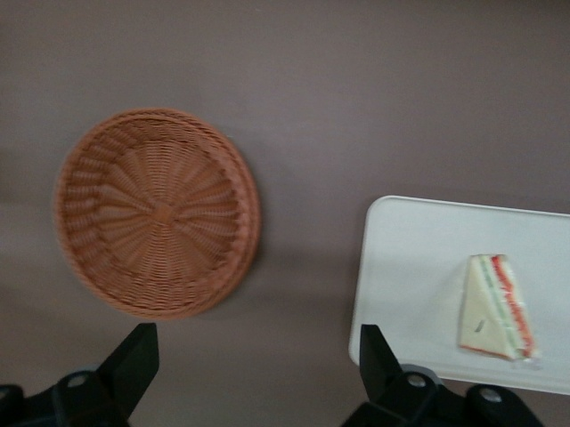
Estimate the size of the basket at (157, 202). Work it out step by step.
Physical size ~ 28.6 cm
Edges: (151, 109), (163, 317)
Size in pixels = sqrt((163 - 151)**2 + (317 - 109)**2) = 208 px
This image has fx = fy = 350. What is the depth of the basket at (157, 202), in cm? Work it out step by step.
Distance = focal length * physical size / size in pixels = 350 * 28.6 / 208 = 48.1 cm
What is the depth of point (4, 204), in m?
0.541
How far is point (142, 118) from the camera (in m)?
0.458
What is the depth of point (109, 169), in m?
0.508
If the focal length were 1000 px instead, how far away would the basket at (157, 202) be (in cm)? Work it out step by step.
Distance = focal length * physical size / size in pixels = 1000 * 28.6 / 208 = 137.5 cm
